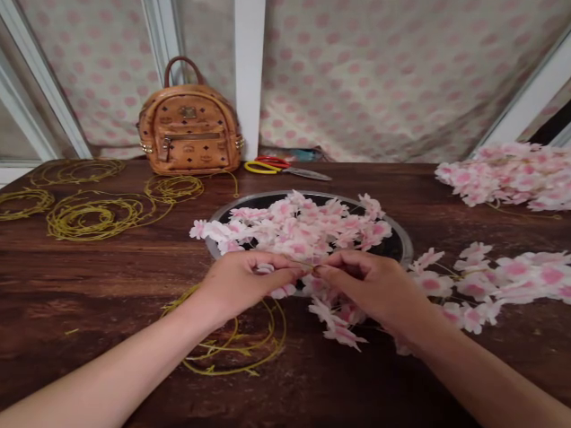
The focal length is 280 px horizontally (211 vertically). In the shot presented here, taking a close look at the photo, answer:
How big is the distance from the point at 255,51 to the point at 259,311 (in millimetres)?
595

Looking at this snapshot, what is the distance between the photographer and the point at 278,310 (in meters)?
0.307

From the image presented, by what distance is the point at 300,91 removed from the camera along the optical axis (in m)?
0.718

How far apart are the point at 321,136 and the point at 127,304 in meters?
0.732

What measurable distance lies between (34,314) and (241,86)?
620 mm

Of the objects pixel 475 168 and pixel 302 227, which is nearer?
pixel 302 227

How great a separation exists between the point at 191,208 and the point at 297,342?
335 millimetres

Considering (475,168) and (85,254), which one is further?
(475,168)

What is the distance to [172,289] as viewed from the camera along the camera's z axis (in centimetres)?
32.1

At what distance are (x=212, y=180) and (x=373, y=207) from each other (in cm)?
31.9

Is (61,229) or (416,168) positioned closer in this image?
(61,229)

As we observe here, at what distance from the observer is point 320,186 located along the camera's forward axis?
620 millimetres

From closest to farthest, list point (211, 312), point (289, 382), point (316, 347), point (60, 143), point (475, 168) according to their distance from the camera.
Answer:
point (211, 312) → point (289, 382) → point (316, 347) → point (475, 168) → point (60, 143)

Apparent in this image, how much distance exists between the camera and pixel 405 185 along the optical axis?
2.142 feet

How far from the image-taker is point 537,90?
715 mm

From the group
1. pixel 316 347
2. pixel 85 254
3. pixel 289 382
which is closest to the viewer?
pixel 289 382

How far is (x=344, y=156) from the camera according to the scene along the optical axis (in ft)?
2.938

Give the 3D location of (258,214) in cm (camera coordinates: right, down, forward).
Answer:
(-4.3, 0.2, 42.7)

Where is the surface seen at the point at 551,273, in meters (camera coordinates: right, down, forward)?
(0.296, 0.093, 0.358)

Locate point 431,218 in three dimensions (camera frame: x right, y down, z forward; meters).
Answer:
(0.247, 0.014, 0.533)

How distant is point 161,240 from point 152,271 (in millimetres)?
79

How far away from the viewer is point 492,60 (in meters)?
0.699

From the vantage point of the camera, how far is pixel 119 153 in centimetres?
78.4
